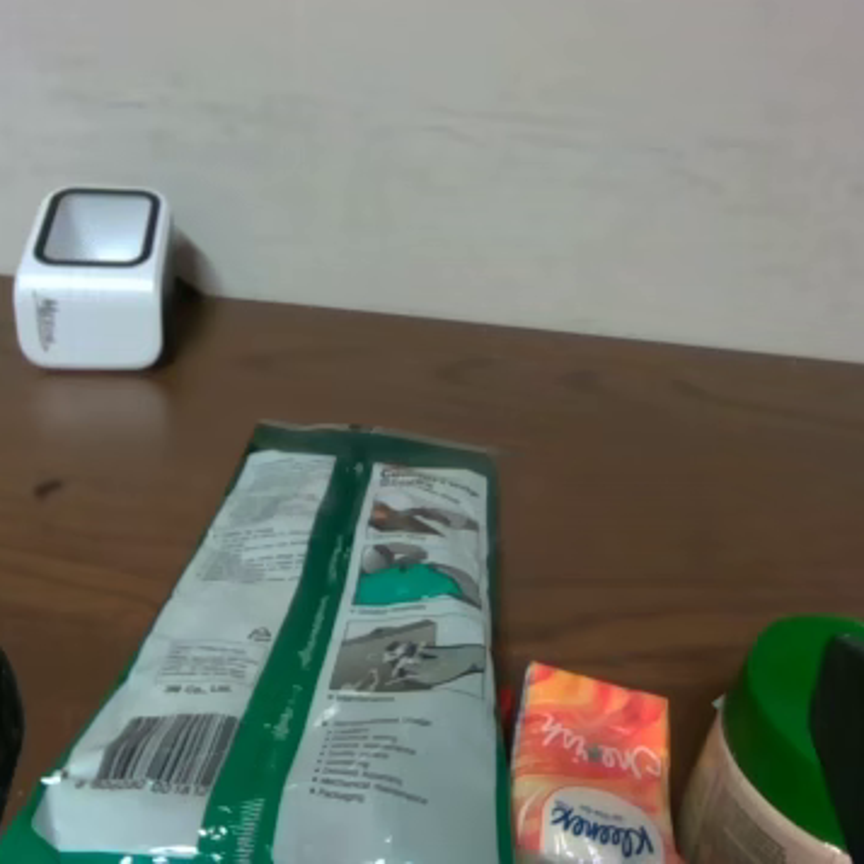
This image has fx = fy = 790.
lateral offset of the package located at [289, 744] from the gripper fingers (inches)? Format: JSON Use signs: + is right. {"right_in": -1.4}
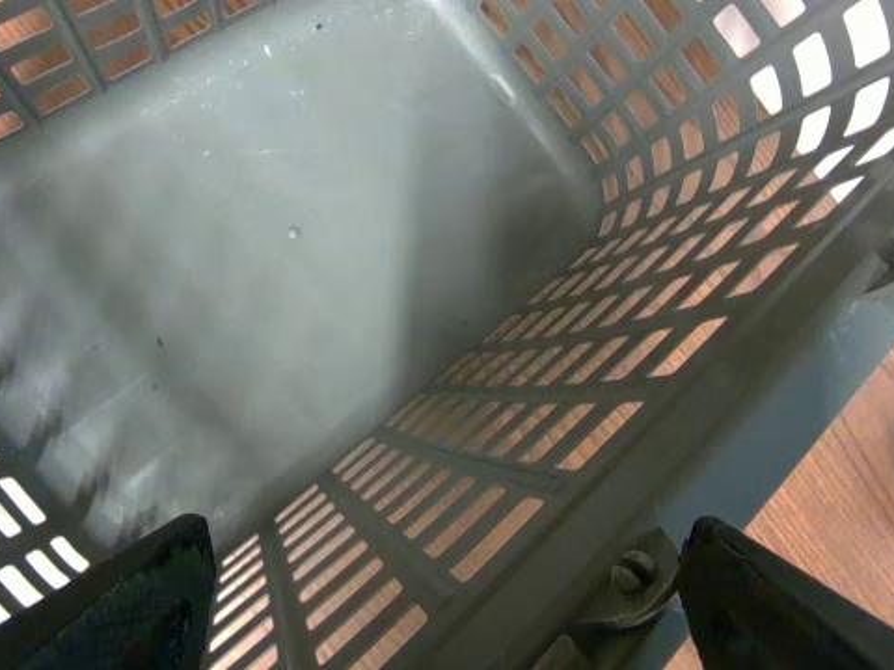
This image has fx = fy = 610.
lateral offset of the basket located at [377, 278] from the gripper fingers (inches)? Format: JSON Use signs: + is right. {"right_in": -1.5}
